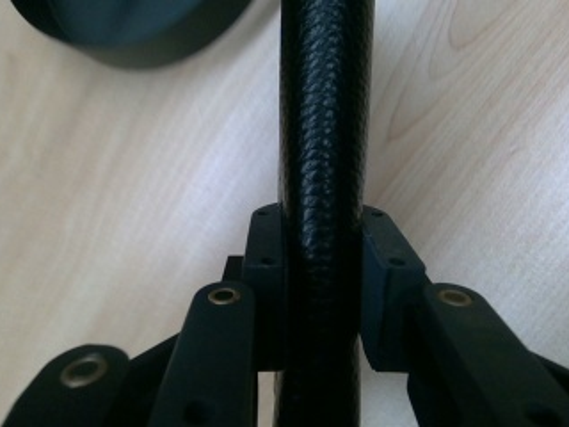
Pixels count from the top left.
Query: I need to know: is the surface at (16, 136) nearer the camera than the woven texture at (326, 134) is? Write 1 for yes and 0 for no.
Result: 0
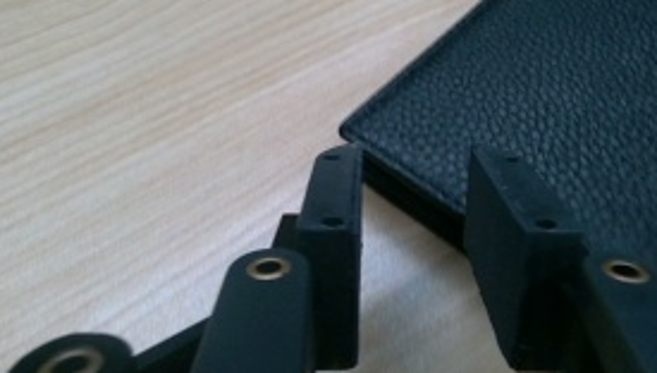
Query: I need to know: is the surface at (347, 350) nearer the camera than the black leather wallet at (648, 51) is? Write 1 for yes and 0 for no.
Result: 1
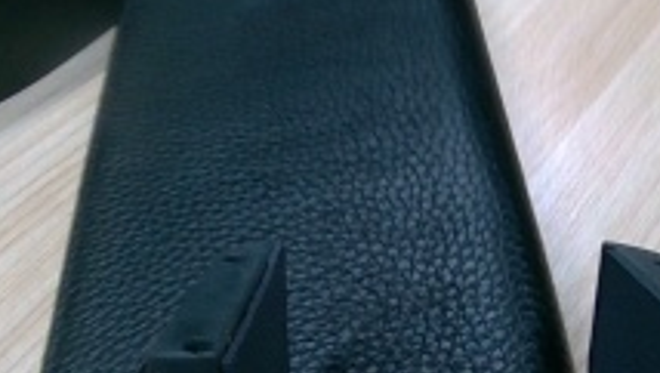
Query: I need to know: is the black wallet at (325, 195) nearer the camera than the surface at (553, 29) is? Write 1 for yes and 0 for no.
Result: 1
